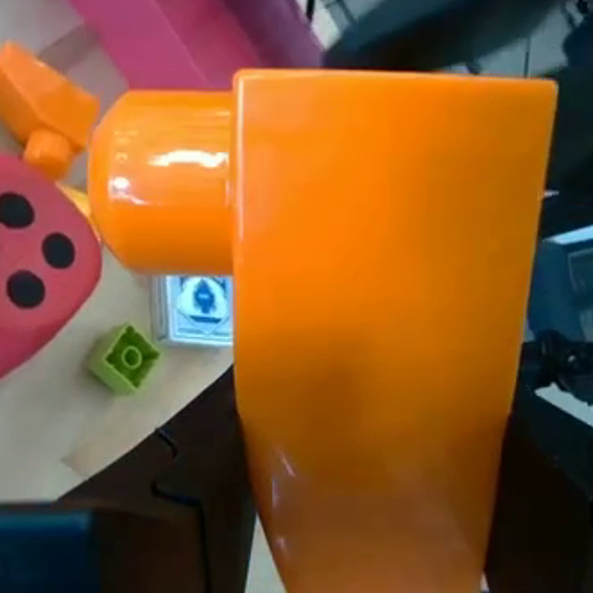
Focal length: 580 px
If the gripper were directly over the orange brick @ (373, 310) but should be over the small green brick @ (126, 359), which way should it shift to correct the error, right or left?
Left.

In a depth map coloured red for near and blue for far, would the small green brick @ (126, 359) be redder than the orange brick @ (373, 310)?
No.

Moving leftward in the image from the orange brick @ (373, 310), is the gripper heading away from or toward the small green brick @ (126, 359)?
Toward.

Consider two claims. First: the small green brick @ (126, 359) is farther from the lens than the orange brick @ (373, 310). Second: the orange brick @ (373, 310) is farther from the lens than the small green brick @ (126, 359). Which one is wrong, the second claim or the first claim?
The second claim.

